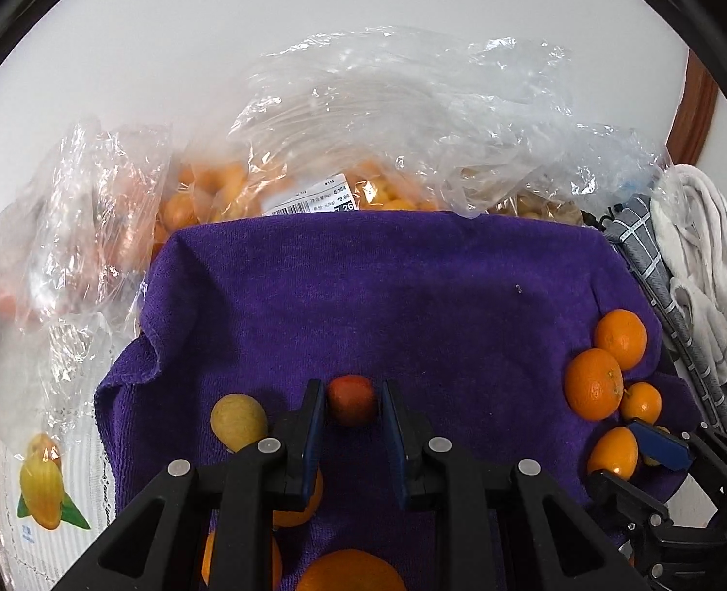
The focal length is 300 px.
Tell me how far into the scene the spot at (117, 281) sits, measured from the camera. I need it in inches. Format: JSON
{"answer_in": 5.1}
Calculate the distance from the spot at (139, 405) to the spot at (269, 248). I need it in inches. Format: JSON
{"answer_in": 4.2}
How far is the spot at (288, 91) from me, looking through this camera in inches? Format: JSON
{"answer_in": 6.6}
nearer the camera? the spot at (196, 156) or the spot at (200, 415)
Format: JSON
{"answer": "spot at (200, 415)"}
Estimate how far the spot at (200, 415) lies from the spot at (196, 156) in the physical scene. I need it in inches. Format: JSON
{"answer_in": 6.5}
